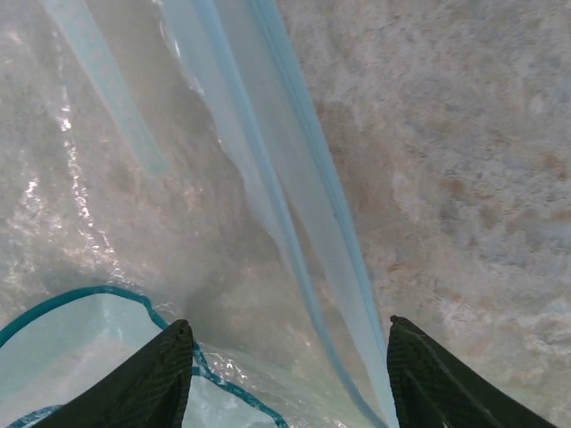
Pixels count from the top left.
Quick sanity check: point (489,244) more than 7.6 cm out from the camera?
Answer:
Yes.
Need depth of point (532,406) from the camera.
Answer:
Around 15.0 cm.
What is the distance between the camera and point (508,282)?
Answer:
Around 12.1 cm.
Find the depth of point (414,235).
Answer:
Around 10.7 cm.
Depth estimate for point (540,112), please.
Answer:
Around 9.9 cm.
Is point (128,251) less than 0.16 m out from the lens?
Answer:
Yes.
